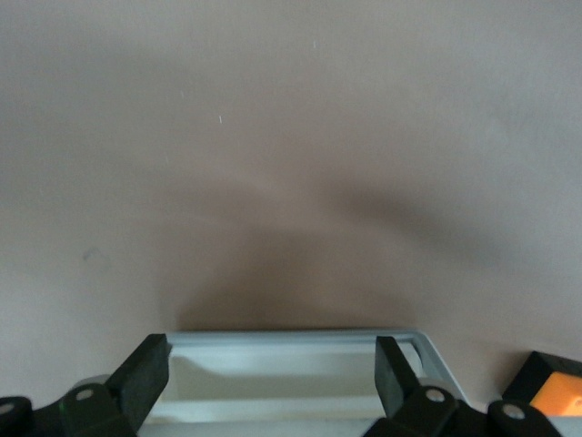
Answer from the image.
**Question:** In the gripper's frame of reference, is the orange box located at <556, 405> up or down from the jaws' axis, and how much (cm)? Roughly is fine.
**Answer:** 15cm down.

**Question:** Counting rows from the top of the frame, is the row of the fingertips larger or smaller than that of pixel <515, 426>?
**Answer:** Smaller.

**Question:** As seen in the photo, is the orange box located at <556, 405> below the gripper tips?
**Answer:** Yes.

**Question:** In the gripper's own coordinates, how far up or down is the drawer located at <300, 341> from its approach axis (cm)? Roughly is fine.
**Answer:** 8cm down.

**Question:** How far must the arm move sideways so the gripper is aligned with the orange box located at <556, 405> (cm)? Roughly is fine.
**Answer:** 28cm to the right.

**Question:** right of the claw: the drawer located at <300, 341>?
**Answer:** Yes.

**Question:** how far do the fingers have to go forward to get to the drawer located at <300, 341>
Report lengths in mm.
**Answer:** About 193mm.

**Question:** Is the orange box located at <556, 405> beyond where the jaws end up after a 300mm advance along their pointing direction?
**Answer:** No.

